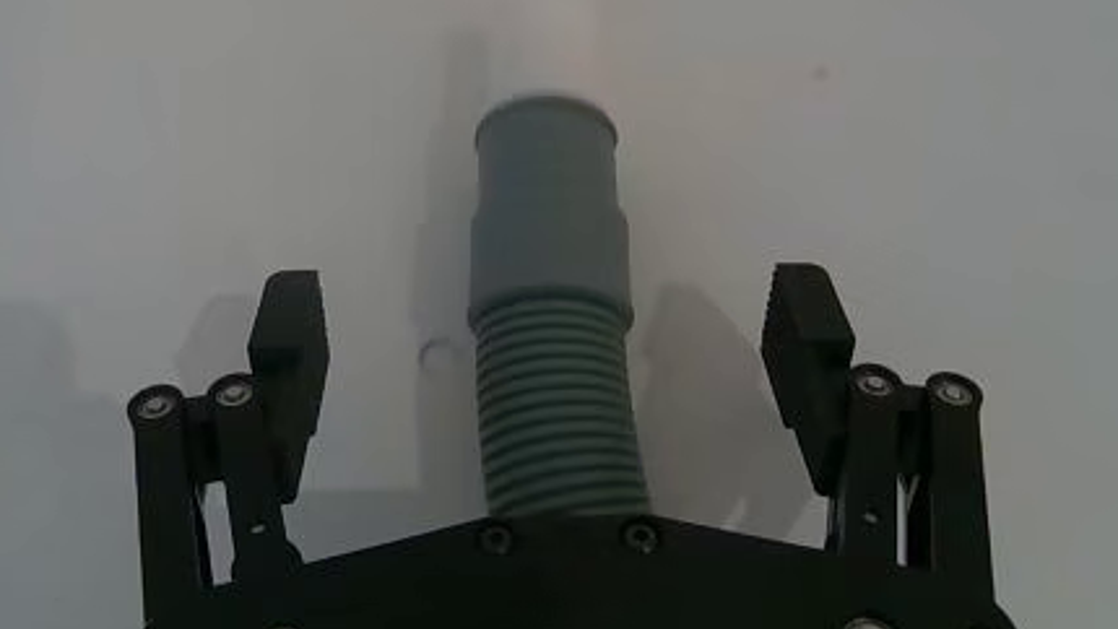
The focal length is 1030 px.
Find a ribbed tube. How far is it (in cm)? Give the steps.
Location: (555, 409)
Edges: (478, 410), (631, 402)
Apparent size = √((631 - 478)² + (410 - 402)²) = 153 px
Physical size ≈ 2.2 cm
Distance = focal length × physical size / apparent size = 1030 × 2.2 / 153 = 14.8 cm
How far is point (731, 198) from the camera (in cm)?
17.7
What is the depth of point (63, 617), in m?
0.159
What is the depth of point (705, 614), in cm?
9.9
